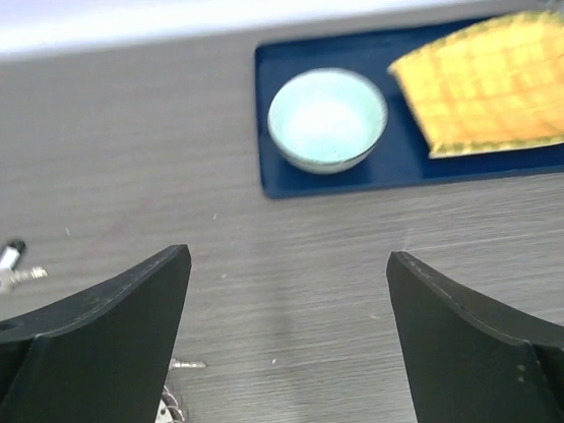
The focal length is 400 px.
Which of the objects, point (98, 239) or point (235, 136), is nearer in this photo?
point (98, 239)

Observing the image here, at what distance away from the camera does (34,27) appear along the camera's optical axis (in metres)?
0.532

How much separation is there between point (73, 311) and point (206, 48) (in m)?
0.482

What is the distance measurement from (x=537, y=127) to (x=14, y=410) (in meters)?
0.454

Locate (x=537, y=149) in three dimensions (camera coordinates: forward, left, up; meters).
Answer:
(0.397, -0.261, 0.063)

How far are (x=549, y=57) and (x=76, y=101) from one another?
55.0 centimetres

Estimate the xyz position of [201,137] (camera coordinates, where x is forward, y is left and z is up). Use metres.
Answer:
(0.449, 0.090, 0.082)

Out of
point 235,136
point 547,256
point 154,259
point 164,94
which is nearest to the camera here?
point 154,259

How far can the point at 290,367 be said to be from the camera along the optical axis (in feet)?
1.106

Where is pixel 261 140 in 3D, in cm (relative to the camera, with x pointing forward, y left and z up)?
(43.6, 2.2, 7.7)

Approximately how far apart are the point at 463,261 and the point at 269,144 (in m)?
0.228

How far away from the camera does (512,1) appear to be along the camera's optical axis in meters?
0.517

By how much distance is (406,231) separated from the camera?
14.93 inches

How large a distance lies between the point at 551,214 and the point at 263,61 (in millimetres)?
356

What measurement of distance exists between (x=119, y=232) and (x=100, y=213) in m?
0.034

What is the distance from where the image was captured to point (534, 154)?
39.6 centimetres

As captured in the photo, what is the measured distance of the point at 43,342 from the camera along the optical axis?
6.7 centimetres

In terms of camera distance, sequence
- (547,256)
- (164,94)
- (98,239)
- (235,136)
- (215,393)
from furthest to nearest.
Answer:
(164,94) > (235,136) > (98,239) > (547,256) > (215,393)

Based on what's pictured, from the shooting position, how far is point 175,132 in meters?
0.455

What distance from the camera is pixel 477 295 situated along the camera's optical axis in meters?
0.098

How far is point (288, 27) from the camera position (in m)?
0.514
